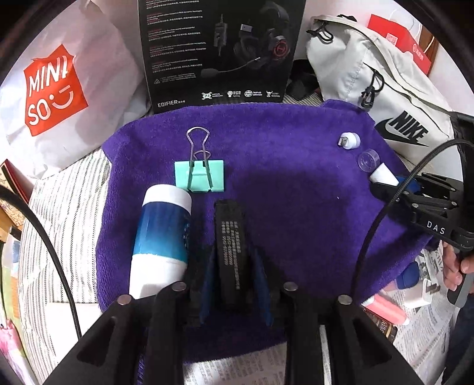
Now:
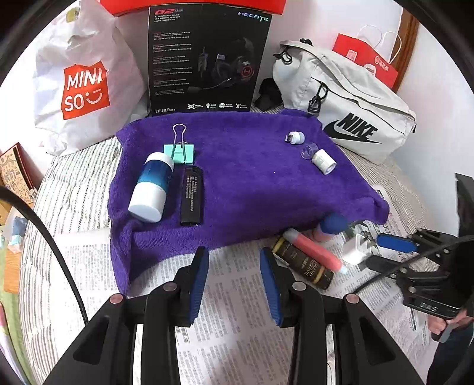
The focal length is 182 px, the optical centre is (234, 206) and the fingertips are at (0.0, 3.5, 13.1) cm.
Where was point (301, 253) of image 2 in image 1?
[373, 319]
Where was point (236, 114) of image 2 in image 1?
[275, 108]
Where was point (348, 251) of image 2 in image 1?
[412, 298]
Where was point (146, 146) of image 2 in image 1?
[147, 164]
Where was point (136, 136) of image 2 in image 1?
[129, 150]
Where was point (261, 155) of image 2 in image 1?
[316, 171]
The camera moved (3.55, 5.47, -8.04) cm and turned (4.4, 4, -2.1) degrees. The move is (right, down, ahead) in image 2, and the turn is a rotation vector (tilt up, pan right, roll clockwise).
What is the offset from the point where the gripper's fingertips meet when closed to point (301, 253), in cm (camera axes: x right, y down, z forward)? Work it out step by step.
Same point in image 1: (373, 319)
Lens distortion: too large to triangulate
Depth: about 17.5 cm
Right of the camera: about 7.0 cm
Down from the camera: about 4.9 cm
Offset = (right, down, depth) - fingertips = (7.0, 4.9, 17.5) - (0.0, 3.5, 13.1) = (7.0, 1.4, 4.4) cm
Between the fingers? no
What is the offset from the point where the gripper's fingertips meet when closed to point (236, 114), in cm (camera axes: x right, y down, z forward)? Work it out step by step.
Same point in image 1: (275, 108)
Lens distortion: too large to triangulate
Depth: about 27.6 cm
Right of the camera: about 0.5 cm
Down from the camera: about -15.2 cm
Offset = (right, down, depth) - fingertips = (0.5, -15.2, 27.6) - (0.0, 3.5, 13.1) = (0.5, -18.7, 14.5) cm
Between the fingers? no
